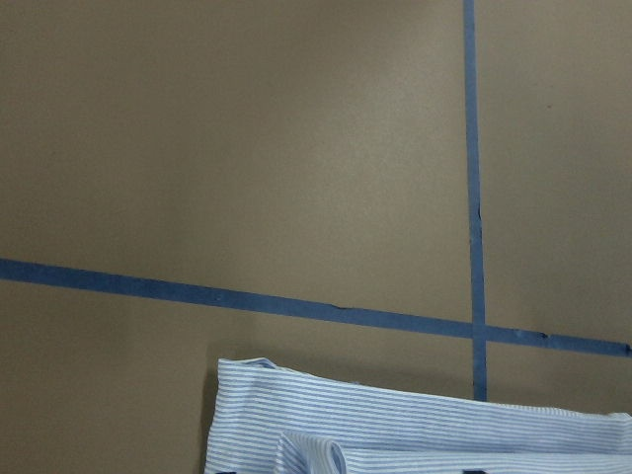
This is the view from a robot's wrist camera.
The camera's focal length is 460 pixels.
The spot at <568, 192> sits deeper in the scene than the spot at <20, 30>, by 9.1 cm.
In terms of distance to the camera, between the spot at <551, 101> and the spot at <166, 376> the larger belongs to the spot at <551, 101>.
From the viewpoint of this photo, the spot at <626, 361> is 32.1 cm away.
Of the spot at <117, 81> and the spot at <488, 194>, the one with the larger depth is the spot at <488, 194>.
